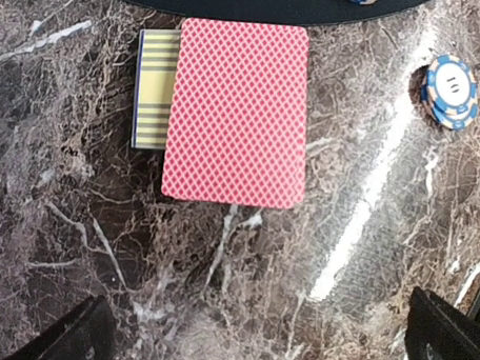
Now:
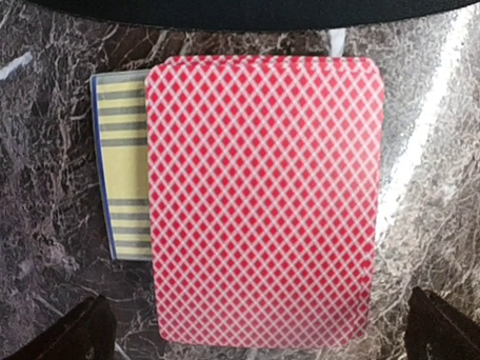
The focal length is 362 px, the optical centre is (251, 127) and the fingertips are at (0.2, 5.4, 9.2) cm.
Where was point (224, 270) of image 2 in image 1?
[215, 142]
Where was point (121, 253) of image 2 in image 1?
[140, 142]
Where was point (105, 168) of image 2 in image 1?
[141, 84]
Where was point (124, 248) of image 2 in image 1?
[143, 138]
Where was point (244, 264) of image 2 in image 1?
[229, 140]
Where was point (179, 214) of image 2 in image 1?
[193, 104]
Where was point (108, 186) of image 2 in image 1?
[141, 95]
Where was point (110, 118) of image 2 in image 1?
[150, 54]
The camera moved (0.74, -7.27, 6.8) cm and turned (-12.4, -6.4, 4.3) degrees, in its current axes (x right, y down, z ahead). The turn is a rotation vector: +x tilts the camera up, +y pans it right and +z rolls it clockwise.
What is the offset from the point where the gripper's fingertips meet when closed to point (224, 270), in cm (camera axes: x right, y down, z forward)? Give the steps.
In image 1: (215, 142)
Lens distortion: small
Without the rotation = (215, 142) rotated by (12.4, 6.4, -4.3) degrees = (254, 64)
Parallax in y = 64 - 270 = -206 px
Pixels from centre = 64 - 127 = -63 px
Depth = (focal length · move down - pixels from centre · move ahead) / parallax = (362 · (-7.27) - (-63) · 6.8) / (-206) = (-2631.74 - (-428.4)) / (-206) = -2203.34 / (-206) = 10.7 cm
Right of the camera ≈ -0.8 cm
Down from the camera ≈ 4.5 cm
From the fingertips = (right, down, depth) - fingertips = (-0.8, 4.5, 10.7) - (0.2, 5.4, 9.2) = (-1.0, -0.9, 1.5) cm
Between the fingers? no
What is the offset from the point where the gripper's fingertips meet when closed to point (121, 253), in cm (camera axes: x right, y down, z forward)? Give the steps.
In image 1: (140, 142)
Lens distortion: large, but it has little effect on this depth
Without the rotation = (140, 142) rotated by (12.4, 6.4, -4.3) degrees = (180, 70)
Parallax in y = 70 - 253 = -183 px
Pixels from centre = 70 - 127 = -57 px
Depth = (focal length · move down - pixels from centre · move ahead) / parallax = (362 · (-7.27) - (-57) · 6.8) / (-183) = (-2631.74 - (-387.6)) / (-183) = -2244.14 / (-183) = 12.3 cm
Right of the camera ≈ -4.8 cm
Down from the camera ≈ 4.6 cm
From the fingertips = (right, down, depth) - fingertips = (-4.8, 4.6, 12.3) - (0.2, 5.4, 9.2) = (-5.0, -0.8, 3.1) cm
Between the fingers? no
